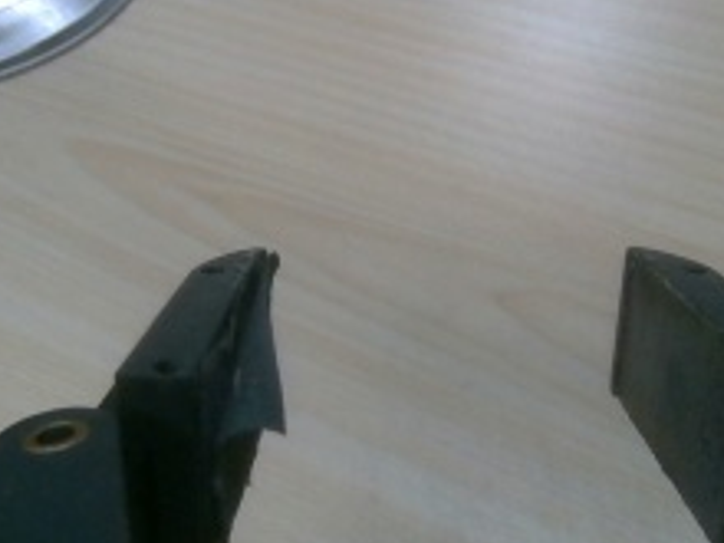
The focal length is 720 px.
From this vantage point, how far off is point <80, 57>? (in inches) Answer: approx. 10.4 in
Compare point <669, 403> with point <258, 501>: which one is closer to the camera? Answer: point <669, 403>
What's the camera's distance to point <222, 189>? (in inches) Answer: approx. 8.9 in
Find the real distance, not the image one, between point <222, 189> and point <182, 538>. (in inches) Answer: approx. 6.4 in
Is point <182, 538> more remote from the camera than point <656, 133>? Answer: no
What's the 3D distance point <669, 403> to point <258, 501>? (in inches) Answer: approx. 4.4 in
